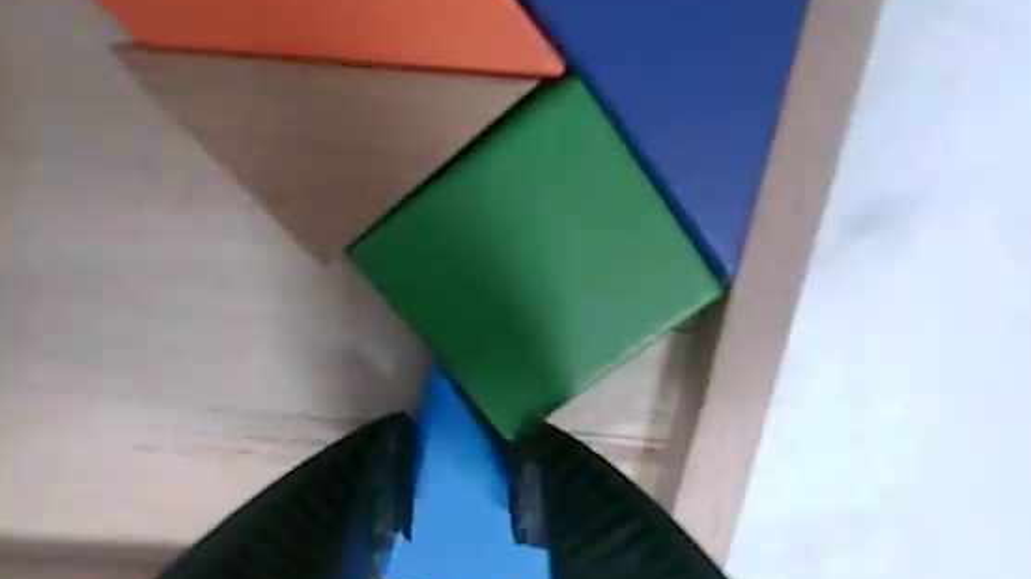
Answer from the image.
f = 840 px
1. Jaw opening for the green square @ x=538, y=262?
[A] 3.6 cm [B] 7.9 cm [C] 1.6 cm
[A] 3.6 cm
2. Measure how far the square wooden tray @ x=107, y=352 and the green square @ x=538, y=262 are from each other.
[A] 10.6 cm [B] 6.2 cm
[B] 6.2 cm
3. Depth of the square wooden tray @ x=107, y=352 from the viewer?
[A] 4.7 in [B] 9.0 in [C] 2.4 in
[A] 4.7 in
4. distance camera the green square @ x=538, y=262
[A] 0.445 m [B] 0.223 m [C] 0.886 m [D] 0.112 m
[D] 0.112 m
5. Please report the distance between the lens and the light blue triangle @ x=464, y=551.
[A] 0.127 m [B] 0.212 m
[A] 0.127 m
